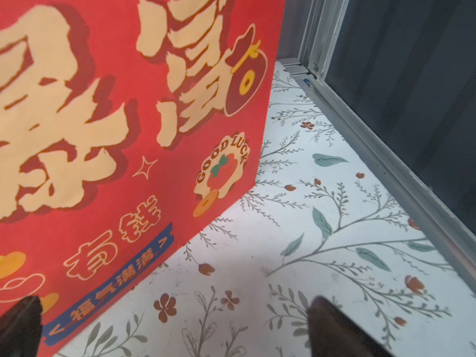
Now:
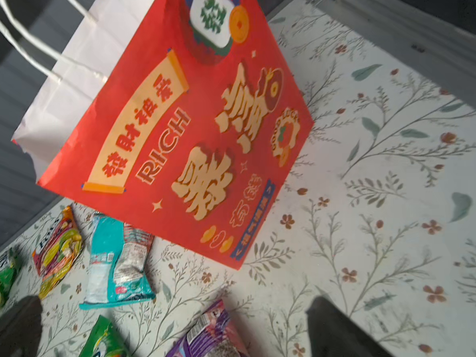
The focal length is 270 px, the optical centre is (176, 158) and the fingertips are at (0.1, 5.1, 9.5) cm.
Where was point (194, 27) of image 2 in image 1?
out of view
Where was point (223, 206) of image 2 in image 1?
[65, 221]
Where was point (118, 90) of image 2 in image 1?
out of view
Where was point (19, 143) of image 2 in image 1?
out of view
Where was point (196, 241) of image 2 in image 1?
out of view
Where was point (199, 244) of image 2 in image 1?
out of view
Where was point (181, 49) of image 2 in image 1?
out of view
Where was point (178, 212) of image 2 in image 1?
out of view
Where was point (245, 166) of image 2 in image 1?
[147, 168]
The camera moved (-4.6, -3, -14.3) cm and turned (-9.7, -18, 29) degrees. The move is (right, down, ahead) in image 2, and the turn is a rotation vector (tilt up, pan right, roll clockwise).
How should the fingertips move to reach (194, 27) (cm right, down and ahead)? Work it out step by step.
Same point in image 1: out of view, so can't triangulate
Depth by eye ≈ 19.7 cm
Right of the camera ≈ 1.4 cm
Down from the camera ≈ -8.9 cm
From the fingertips = (right, down, depth) - fingertips = (1.4, -8.9, 19.7) - (0.1, 5.1, 9.5) = (1.3, -14.0, 10.2) cm
Between the fingers? no
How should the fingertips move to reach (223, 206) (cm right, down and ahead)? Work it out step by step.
Same point in image 1: (65, 221)
Lens distortion: small
Corrected for the turn = (65, 221) rotated by (9.7, 18, -29) degrees = (183, 195)
Disparity in x = 183 - 223 = -40 px
Pixels from centre = 183 - 176 = 7 px
Depth = (focal length · move right - pixels from centre · move ahead) / disparity = (270 · (-4.6) - 7 · (-14.3)) / (-40) = (-1242 - (-100.1)) / (-40) = -1141.9 / (-40) = 28.5 cm
Right of the camera ≈ 5.0 cm
Down from the camera ≈ 4.7 cm
From the fingertips = (right, down, depth) - fingertips = (5.0, 4.7, 28.5) - (0.1, 5.1, 9.5) = (4.9, -0.4, 19.0) cm
Between the fingers? no
